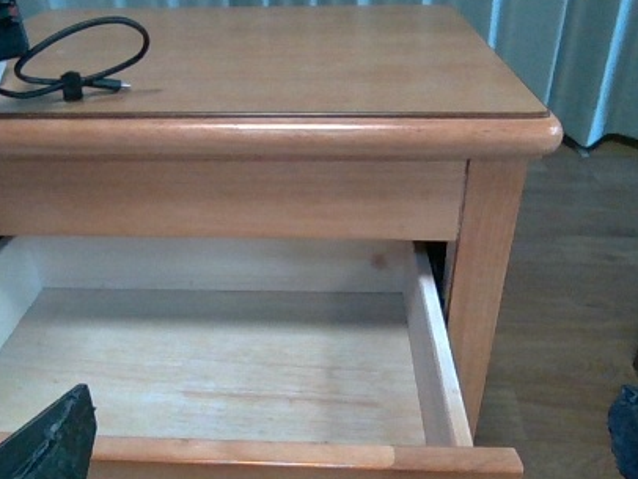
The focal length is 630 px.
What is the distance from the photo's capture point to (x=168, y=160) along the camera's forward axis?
0.403 meters

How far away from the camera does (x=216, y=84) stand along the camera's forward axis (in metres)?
0.445

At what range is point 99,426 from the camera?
423 millimetres

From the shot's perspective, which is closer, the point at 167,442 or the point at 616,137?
the point at 167,442

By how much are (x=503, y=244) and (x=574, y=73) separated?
1446mm

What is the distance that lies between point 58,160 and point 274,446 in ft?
0.804

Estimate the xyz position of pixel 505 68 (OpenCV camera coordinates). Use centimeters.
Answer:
(14.0, -12.9, 48.0)

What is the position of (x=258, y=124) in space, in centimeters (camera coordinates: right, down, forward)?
(-3.7, -7.0, 38.4)

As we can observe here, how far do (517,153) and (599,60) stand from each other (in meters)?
1.437

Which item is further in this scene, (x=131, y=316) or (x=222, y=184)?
(x=131, y=316)

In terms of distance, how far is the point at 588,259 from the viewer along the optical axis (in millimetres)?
1218

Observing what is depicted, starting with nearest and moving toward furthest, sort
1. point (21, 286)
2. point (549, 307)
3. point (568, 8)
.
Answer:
1. point (21, 286)
2. point (549, 307)
3. point (568, 8)

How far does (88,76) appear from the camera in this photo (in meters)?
0.461

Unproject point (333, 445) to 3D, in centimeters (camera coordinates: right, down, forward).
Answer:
(0.6, 9.2, 27.7)

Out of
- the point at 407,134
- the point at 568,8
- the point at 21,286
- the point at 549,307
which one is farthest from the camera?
the point at 568,8

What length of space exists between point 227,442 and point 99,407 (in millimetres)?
200

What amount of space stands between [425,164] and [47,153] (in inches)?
9.45

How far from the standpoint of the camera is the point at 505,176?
40.5cm

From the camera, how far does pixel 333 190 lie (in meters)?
0.412

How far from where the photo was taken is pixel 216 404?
0.442 metres

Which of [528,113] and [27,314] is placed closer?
[528,113]

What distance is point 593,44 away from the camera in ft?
5.355

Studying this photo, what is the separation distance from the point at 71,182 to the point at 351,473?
270 millimetres
